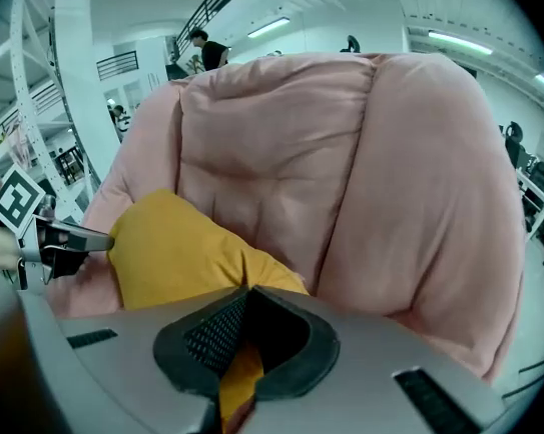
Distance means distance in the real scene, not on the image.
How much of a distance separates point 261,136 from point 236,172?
78 millimetres

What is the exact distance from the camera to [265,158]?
216 millimetres

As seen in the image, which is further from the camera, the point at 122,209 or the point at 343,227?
the point at 122,209

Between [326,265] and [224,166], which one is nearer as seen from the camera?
[326,265]

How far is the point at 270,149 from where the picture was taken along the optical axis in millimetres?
206

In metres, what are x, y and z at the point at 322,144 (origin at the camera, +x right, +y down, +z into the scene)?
(0.067, -0.094, 0.185)

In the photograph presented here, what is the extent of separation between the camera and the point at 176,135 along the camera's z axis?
0.28m

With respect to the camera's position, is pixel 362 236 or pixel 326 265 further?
pixel 326 265

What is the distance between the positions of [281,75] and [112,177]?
1.312 ft

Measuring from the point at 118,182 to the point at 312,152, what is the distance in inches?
15.74

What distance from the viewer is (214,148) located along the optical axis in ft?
0.80

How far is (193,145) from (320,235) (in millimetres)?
285

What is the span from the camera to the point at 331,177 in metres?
0.19

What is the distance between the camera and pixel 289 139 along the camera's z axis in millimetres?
192

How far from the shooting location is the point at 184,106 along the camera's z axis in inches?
9.65

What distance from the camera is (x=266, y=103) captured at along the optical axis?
7.17 inches

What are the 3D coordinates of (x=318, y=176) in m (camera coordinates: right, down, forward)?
(0.062, -0.054, 0.197)

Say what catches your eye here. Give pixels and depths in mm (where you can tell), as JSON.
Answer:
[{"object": "pink backrest", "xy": [334, 131], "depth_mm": 177}, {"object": "cushion", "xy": [181, 246]}]
